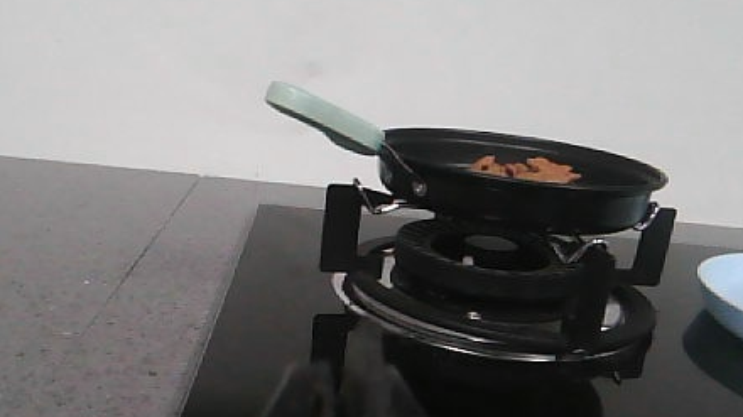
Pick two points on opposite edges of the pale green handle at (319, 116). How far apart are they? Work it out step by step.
Real size ≈ 6.2 cm
Opposite edges: (268, 91), (381, 148)
Size in the image = √((381 − 268)² + (148 − 91)²) = 127 px
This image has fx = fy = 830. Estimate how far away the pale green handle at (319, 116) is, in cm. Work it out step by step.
Distance from the camera = focal length × real size ÷ size in the image = 830 × 6.2 ÷ 127 = 40.5 cm
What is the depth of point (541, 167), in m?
0.467
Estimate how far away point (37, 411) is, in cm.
32.9
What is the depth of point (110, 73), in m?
0.715
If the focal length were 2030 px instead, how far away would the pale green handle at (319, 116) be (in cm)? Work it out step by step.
Distance from the camera = focal length × real size ÷ size in the image = 2030 × 6.2 ÷ 127 = 99.1 cm
